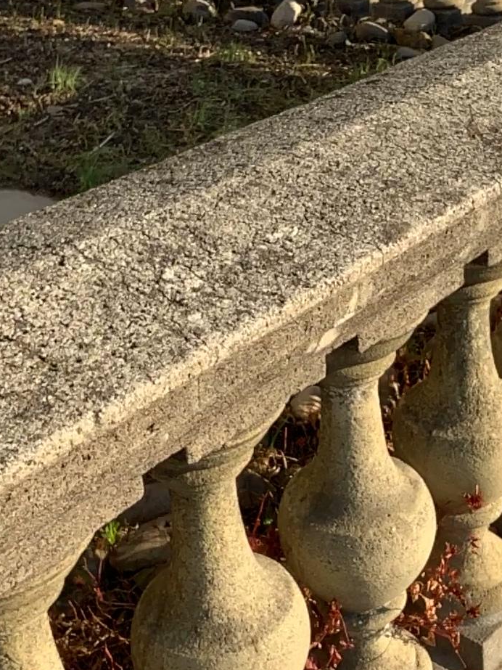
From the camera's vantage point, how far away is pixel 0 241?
1021 mm

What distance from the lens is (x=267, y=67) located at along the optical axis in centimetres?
416

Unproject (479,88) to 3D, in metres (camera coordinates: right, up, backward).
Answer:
(0.26, 0.28, -1.31)

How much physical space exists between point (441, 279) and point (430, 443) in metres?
0.39

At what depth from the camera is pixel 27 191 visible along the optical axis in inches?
132

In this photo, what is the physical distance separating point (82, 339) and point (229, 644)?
1.63 ft

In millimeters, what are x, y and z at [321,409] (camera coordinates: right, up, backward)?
(86, -91, -1403)

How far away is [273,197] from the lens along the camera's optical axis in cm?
111

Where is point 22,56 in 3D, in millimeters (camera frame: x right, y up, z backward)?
(-891, 1090, -4579)

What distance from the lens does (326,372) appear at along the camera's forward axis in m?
1.35

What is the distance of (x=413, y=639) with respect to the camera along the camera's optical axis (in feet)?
5.55

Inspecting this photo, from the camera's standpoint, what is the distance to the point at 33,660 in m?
1.09

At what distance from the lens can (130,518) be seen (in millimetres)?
1507

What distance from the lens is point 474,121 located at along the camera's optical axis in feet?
4.10
